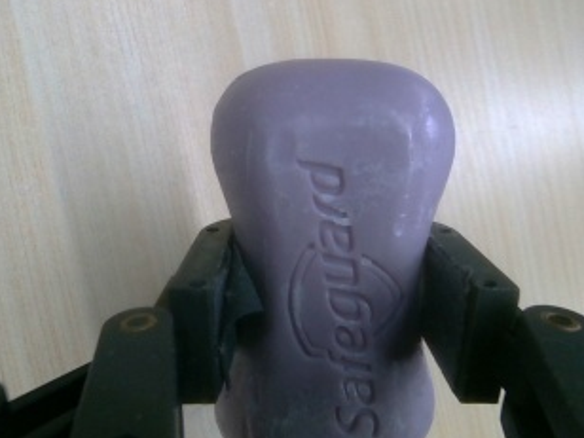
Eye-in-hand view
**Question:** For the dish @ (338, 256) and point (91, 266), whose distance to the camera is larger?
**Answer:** I don't see any dish in this image.

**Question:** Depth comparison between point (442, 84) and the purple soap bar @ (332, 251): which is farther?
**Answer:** point (442, 84)

